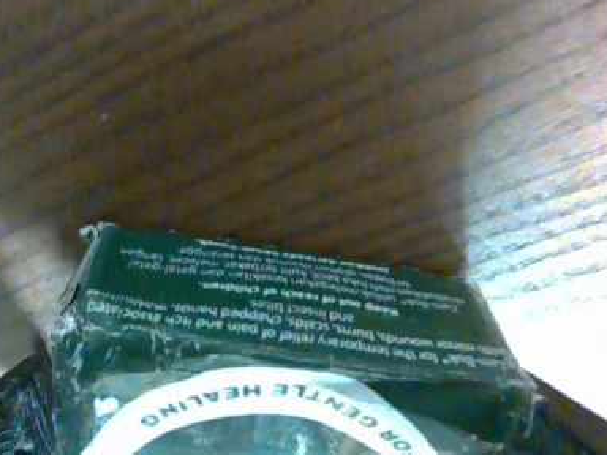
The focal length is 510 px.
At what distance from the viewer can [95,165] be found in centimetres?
7.4

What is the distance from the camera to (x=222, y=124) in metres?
0.074

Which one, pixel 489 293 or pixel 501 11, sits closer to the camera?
pixel 501 11

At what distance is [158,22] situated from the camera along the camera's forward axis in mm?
66

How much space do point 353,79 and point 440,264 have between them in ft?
0.118

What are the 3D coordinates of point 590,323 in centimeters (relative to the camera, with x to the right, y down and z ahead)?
(5.2, 1.7, 10.1)

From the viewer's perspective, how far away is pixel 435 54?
0.073m

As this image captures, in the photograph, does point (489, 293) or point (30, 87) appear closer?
point (30, 87)

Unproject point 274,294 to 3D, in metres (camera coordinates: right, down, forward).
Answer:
(-0.004, 0.010, 0.074)

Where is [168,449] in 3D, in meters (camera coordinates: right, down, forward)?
(-0.018, 0.030, 0.069)

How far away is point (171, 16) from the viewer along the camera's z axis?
0.216ft

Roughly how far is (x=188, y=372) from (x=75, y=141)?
0.123ft

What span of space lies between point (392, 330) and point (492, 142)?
0.105 feet

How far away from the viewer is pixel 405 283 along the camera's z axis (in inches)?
3.36

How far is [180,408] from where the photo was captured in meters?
0.067

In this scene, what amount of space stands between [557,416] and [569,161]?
38 mm

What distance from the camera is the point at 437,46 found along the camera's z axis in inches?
2.85

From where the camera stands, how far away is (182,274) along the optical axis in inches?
2.88

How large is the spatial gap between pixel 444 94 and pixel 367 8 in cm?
1.7

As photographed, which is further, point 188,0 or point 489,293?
point 489,293
